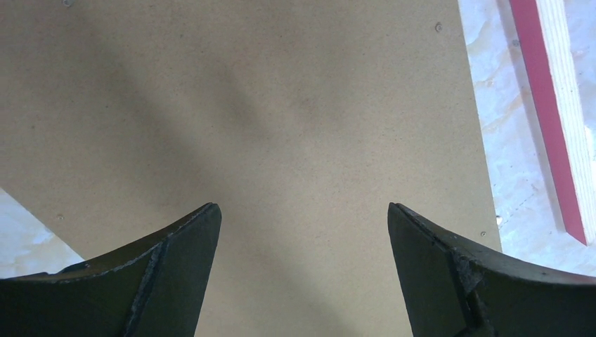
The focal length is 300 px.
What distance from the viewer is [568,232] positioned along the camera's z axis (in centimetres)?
27.1

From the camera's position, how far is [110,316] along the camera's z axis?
2.53 inches

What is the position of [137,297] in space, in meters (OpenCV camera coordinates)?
(-0.041, 0.032, 0.074)

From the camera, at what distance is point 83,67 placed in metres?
0.171

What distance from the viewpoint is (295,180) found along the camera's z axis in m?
0.218

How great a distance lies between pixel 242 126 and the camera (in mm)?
196

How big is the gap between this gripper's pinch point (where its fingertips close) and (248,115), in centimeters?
7.7

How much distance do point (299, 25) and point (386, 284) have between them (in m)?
0.228

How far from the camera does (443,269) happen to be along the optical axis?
89 mm

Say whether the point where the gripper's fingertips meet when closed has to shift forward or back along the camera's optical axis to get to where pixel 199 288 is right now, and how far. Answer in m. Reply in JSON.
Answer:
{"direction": "back", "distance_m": 0.029}

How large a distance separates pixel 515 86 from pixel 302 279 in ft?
0.712

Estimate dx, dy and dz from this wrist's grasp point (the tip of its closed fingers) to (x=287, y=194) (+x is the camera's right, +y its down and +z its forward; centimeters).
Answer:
(-1.2, -0.1, 7.2)

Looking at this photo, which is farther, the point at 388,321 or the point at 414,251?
the point at 388,321

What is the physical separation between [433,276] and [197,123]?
158 millimetres

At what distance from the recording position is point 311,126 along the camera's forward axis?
20.0cm

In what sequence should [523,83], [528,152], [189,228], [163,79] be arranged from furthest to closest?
[528,152] > [523,83] > [163,79] > [189,228]

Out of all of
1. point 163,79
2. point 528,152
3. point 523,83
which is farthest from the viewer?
point 528,152

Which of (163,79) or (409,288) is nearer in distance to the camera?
(409,288)

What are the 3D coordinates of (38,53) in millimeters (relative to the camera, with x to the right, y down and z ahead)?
(-146, -64, 165)

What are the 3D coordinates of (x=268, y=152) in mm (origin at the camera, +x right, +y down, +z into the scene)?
(-24, -11, 206)

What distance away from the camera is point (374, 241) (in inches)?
9.85

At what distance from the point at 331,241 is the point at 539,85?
18.2cm

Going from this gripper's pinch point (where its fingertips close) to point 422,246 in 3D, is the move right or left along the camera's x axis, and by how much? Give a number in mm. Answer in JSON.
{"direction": "right", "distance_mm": 41}

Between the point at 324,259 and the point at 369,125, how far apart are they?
0.119 m

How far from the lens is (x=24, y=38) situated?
0.162 m

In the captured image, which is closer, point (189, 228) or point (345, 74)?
point (189, 228)

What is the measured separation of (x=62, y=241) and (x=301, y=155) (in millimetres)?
186
